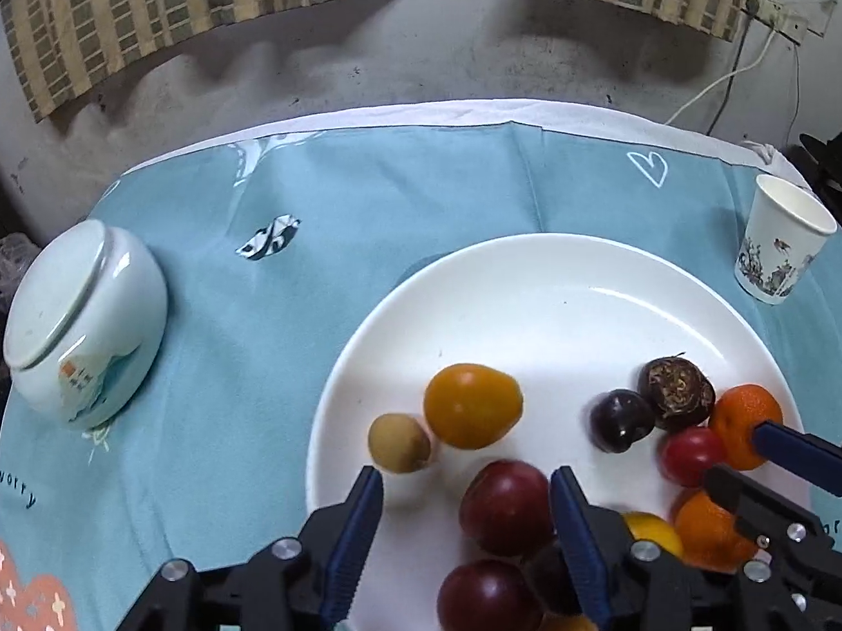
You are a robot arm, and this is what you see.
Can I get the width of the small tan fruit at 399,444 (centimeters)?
2.6 centimeters

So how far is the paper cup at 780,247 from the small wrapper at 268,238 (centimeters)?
35.4 centimeters

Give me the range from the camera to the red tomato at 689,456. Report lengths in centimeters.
15.6 centimeters

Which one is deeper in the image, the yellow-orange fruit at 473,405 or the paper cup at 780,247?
the paper cup

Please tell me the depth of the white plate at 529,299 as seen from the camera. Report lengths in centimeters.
21.0 centimeters

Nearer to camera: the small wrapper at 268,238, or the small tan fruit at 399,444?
the small tan fruit

